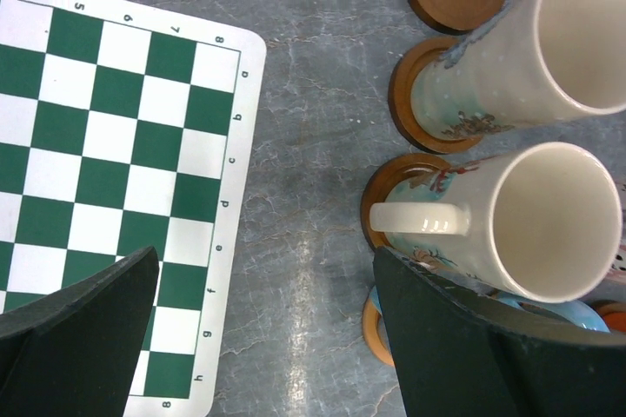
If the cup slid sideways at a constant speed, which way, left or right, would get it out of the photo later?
left
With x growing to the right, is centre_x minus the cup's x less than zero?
yes
